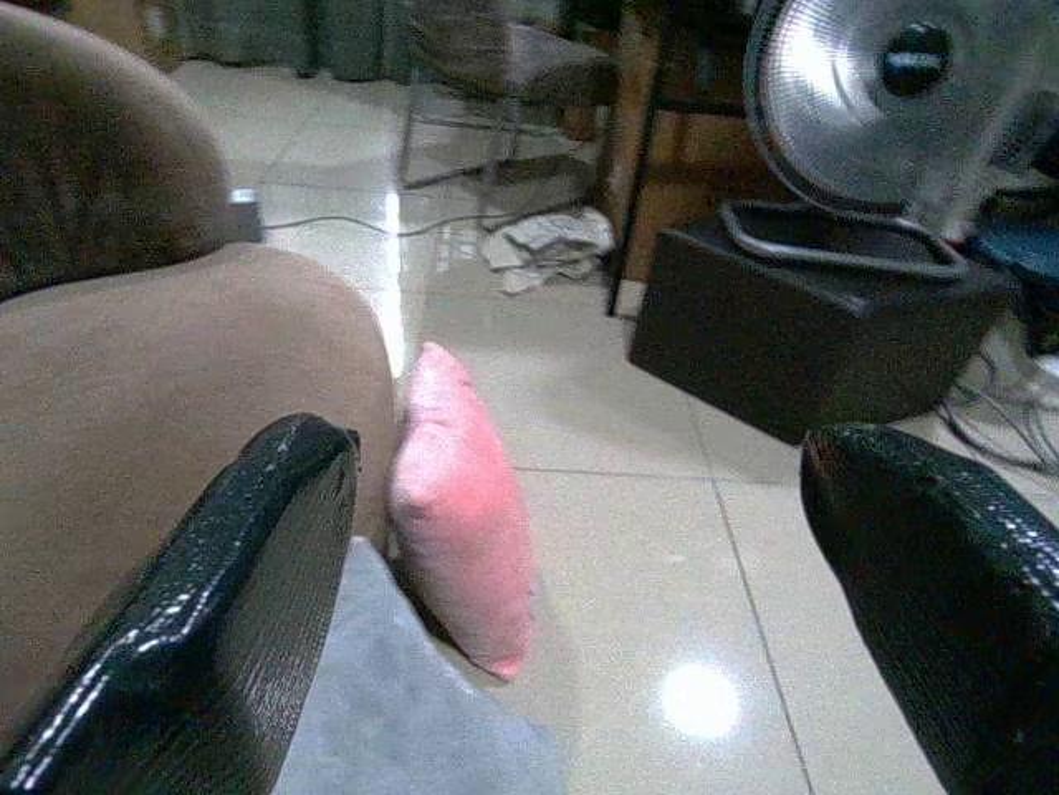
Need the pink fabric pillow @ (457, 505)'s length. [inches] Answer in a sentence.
Physically, the pink fabric pillow @ (457, 505) is about 15.8 in in length.

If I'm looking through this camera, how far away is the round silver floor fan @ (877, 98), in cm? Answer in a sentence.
The round silver floor fan @ (877, 98) appears at a camera distance of 99.6 cm.

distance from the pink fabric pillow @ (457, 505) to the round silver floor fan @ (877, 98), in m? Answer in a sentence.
The distance from the pink fabric pillow @ (457, 505) to the round silver floor fan @ (877, 98) is 0.873 m.

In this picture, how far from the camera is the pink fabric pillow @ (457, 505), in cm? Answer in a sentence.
The pink fabric pillow @ (457, 505) is at a depth of 65.8 cm.

